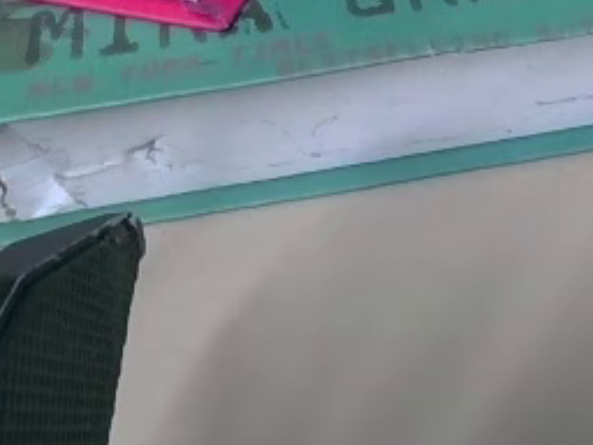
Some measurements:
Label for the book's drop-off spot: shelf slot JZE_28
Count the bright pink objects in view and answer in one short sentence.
There is one bright pink object in view.
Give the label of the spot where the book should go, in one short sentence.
The book should go to shelf slot JZE_28.
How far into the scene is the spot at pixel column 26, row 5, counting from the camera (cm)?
15.7 cm
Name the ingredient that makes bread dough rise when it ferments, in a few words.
Yeast
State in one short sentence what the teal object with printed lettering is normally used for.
It is a book, normally used for reading.
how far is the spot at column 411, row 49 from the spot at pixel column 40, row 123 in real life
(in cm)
6.1 cm
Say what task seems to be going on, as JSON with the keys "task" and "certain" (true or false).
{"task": "handling or reaching toward a book", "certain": false}
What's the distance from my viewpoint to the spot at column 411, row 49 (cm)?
14.5 cm
